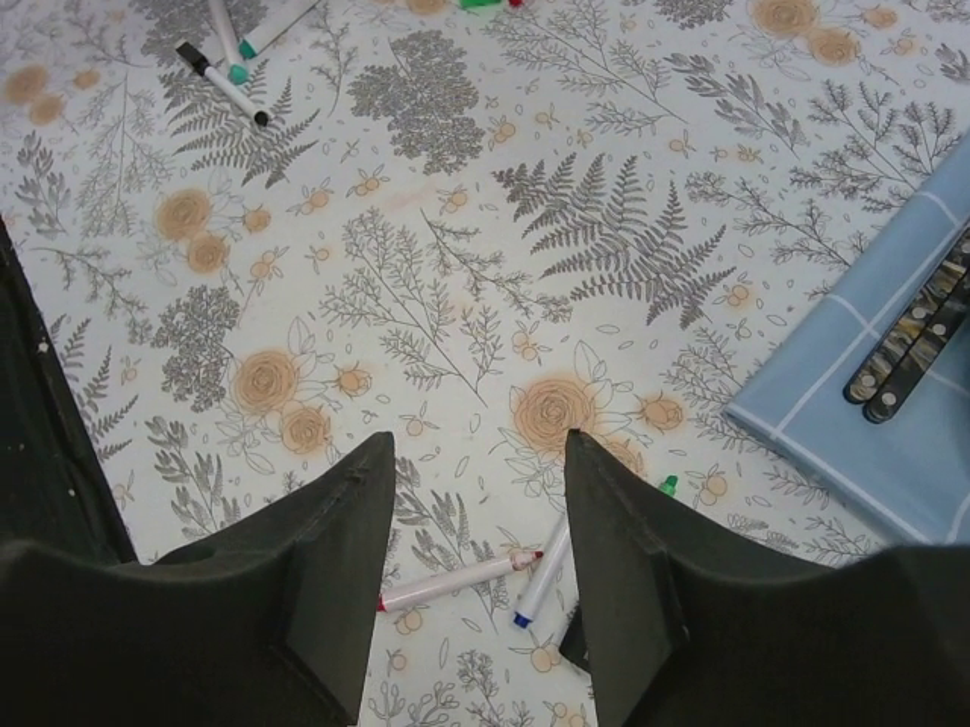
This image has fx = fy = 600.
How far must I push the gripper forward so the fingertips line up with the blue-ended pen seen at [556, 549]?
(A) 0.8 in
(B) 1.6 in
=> B
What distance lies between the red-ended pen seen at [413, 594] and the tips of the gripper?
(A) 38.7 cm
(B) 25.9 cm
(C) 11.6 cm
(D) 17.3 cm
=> D
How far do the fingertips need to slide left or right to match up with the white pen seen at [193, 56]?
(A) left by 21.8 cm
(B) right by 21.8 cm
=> A
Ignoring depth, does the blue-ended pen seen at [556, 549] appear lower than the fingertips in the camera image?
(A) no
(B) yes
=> B
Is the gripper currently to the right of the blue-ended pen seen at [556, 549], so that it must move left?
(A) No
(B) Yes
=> A
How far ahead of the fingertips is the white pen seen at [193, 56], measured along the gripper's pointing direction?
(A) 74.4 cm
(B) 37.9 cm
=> B
